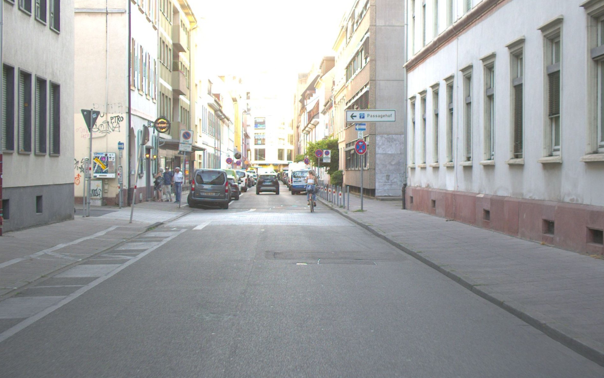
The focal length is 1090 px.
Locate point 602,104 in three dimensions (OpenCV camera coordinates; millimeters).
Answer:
(5149, -1437, 18778)

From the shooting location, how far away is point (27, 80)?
26219 millimetres

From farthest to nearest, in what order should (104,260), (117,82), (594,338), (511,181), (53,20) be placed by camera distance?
(117,82) > (53,20) > (511,181) > (104,260) > (594,338)

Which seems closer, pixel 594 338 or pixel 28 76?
pixel 594 338

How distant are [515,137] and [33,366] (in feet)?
60.1

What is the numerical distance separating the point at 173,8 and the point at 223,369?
54.2 meters

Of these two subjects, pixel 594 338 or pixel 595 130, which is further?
pixel 595 130

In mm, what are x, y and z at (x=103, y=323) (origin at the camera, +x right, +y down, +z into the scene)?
(-2070, 1397, 11429)

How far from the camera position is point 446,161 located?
3715cm

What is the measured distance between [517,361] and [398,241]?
53.4 ft

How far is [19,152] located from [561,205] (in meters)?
12.4

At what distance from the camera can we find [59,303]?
1334cm

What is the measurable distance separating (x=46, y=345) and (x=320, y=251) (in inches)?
492

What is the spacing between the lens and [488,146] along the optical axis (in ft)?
95.1

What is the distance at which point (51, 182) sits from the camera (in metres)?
28.9

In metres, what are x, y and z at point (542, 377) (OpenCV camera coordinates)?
(1.86, 1.45, 8.51)

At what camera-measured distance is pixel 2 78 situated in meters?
24.0

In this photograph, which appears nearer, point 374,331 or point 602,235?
point 374,331

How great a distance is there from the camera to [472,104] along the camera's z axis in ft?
103

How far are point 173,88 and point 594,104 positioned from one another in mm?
43098

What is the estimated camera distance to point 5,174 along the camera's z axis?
2423cm

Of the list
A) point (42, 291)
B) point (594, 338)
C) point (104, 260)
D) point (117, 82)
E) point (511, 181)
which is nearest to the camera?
point (594, 338)

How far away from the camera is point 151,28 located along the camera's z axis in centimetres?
5048
